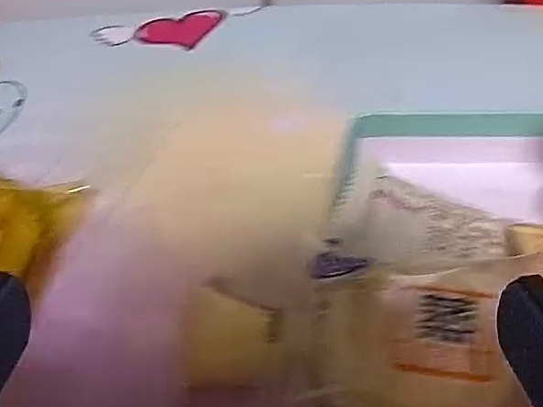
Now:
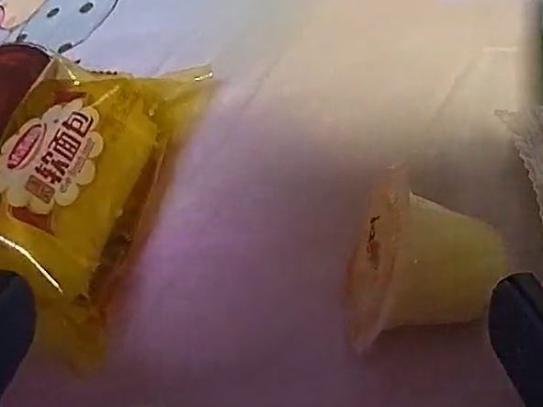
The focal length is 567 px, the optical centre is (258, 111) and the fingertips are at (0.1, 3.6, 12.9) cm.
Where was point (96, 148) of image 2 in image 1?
out of view
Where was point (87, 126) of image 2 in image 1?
out of view
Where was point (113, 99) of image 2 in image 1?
[7, 203]
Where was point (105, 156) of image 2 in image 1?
[0, 248]
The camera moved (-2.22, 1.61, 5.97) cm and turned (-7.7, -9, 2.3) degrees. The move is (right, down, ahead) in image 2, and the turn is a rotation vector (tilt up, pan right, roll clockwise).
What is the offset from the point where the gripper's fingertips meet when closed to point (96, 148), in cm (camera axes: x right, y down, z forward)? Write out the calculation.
Match in image 1: out of view, so can't triangulate
Depth ≈ 17.1 cm
Right of the camera = (x − centre x) × depth / focal length = (96 − 258) × 17.1 / 567 = -4.9 cm
Down from the camera = (y − centre y) × depth / focal length = (148 − 111) × 17.1 / 567 = 1.1 cm
From the fingertips = (right, down, depth) − fingertips = (-4.9, 1.1, 17.1) − (0.1, 3.6, 12.9) = (-5.0, -2.5, 4.2) cm
Between the fingers? no
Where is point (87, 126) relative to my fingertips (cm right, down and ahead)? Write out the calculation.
Match in image 1: out of view, so can't triangulate
Depth ≈ 17.1 cm
Right of the camera ≈ -5.3 cm
Down from the camera ≈ 0.5 cm
From the fingertips = (right, down, depth) − fingertips = (-5.3, 0.5, 17.1) − (0.1, 3.6, 12.9) = (-5.4, -3.1, 4.2) cm
Between the fingers? no
